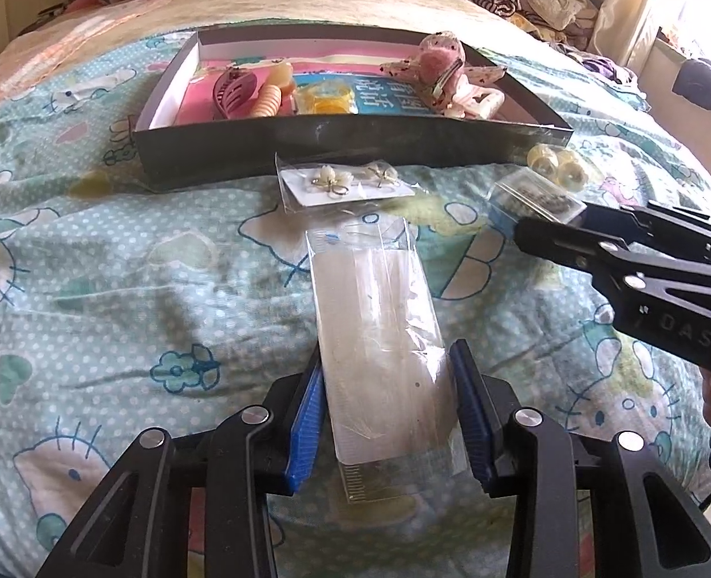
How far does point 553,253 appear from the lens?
13.6cm

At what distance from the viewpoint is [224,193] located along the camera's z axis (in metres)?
0.17

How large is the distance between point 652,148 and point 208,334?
52.0 centimetres

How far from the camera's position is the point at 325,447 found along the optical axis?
115 millimetres

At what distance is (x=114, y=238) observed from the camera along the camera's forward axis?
0.475 feet

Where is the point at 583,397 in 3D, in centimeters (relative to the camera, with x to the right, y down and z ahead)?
(10.5, 5.3, 13.5)

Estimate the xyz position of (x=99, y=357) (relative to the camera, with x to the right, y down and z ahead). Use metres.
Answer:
(-0.109, 0.031, 0.118)

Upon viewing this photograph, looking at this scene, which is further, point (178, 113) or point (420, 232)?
point (178, 113)

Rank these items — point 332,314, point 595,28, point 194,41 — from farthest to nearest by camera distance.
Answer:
point 595,28, point 194,41, point 332,314

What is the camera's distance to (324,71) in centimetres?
28.5

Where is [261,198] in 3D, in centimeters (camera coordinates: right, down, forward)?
(-5.0, -4.6, 17.5)

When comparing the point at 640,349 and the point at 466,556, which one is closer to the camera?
the point at 466,556

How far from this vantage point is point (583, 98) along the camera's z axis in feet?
1.30

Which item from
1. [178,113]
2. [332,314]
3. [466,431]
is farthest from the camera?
[178,113]

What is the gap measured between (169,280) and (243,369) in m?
0.05

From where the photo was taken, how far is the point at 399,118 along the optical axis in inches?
7.08

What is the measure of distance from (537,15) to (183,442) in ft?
6.48

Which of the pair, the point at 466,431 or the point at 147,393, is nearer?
the point at 466,431

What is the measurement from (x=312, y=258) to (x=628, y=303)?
107 millimetres

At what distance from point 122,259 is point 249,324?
0.07m

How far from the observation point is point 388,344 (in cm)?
10.9

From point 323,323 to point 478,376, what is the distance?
1.93 inches

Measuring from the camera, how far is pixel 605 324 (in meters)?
0.16
